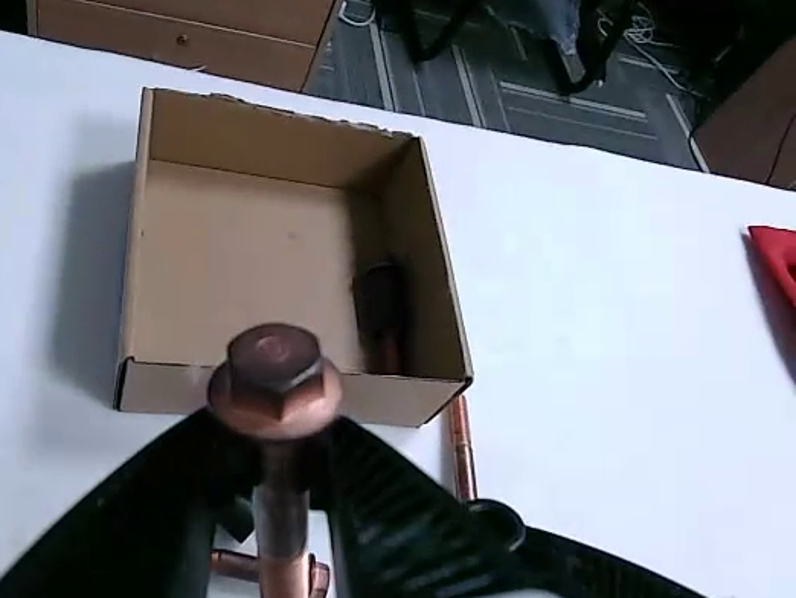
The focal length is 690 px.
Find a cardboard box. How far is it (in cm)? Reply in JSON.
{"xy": [234, 249], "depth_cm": 37.0}
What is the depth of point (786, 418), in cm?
42.3
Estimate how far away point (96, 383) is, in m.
0.310
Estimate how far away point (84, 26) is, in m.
1.173
